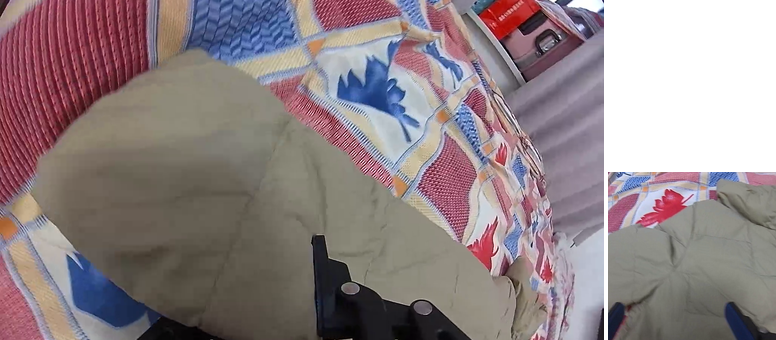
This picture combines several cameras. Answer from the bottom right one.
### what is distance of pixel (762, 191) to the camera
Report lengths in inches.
9 inches

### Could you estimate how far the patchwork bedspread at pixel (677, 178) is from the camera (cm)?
33 centimeters

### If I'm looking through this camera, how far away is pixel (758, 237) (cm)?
21 centimeters

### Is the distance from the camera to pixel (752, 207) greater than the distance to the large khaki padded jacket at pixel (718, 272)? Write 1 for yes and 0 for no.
1

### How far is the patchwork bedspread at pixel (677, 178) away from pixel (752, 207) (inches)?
9 inches

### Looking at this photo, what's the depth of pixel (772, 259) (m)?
0.19 meters

